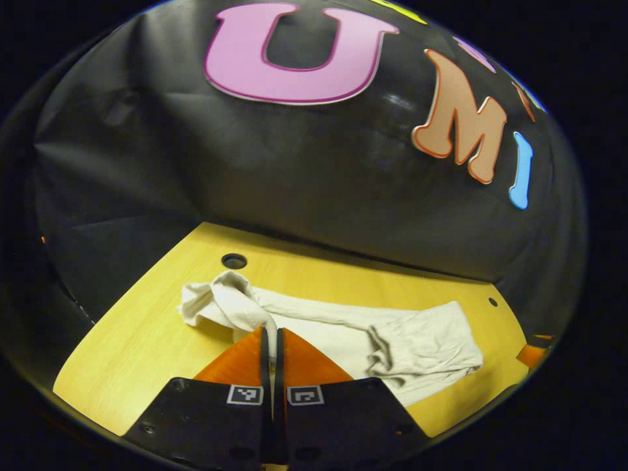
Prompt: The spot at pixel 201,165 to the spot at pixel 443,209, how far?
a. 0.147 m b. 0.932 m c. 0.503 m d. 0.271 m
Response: c.

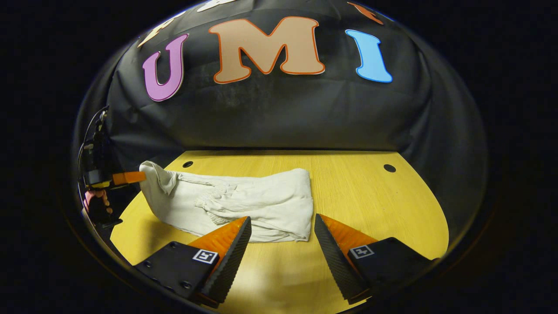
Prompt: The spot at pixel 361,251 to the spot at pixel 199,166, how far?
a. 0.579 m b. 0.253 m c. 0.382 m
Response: a.

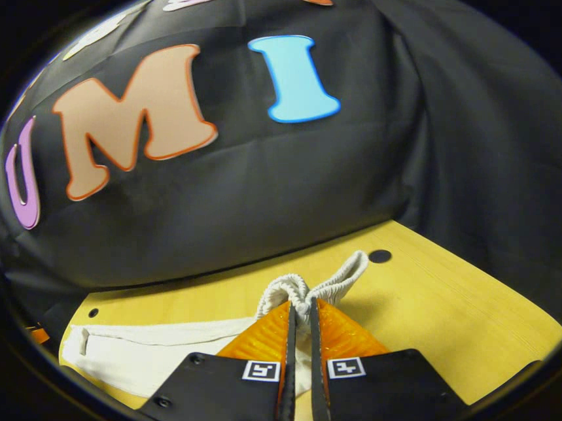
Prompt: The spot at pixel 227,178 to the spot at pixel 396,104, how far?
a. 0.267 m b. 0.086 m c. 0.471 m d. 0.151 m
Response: c.

